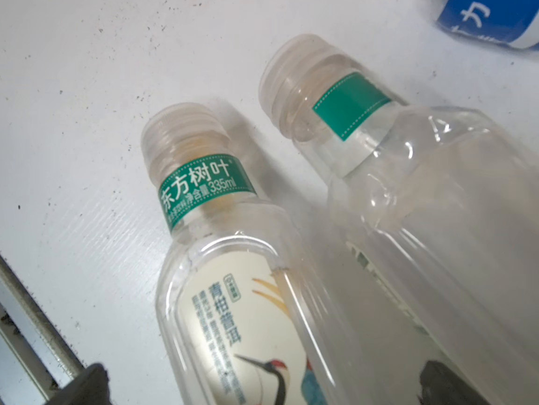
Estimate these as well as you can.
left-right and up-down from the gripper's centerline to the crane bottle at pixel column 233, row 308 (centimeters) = left 0.8; up 1.8
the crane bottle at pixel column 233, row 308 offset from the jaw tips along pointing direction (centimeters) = 1.0
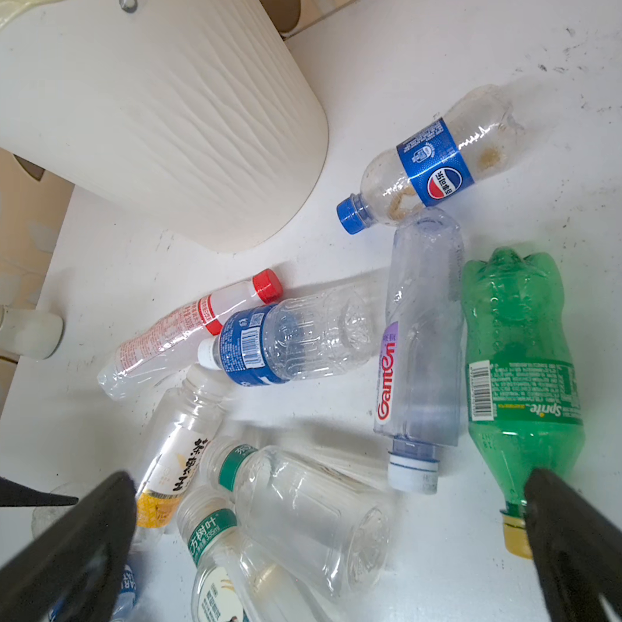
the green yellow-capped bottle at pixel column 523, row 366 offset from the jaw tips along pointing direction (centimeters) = 10.7
